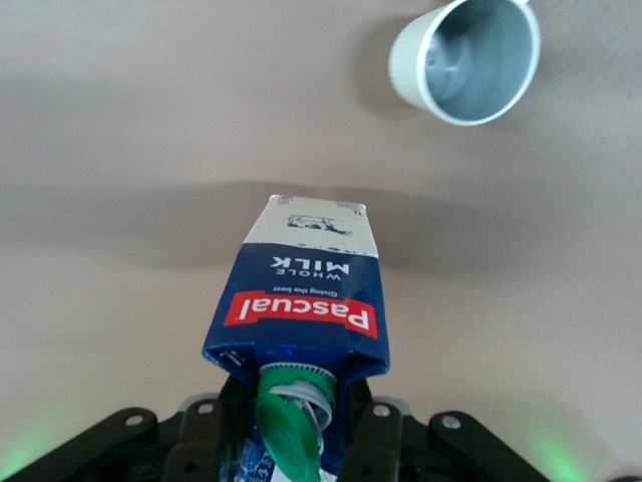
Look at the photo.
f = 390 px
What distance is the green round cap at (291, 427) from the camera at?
Approximately 12.2 cm.
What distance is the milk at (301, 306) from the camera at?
Approximately 13.9 cm.
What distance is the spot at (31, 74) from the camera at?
Approximately 32.3 cm.
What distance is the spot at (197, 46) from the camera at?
Approximately 32.4 cm.
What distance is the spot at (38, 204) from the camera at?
Approximately 36.7 cm.
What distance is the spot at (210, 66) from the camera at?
Approximately 33.1 cm.
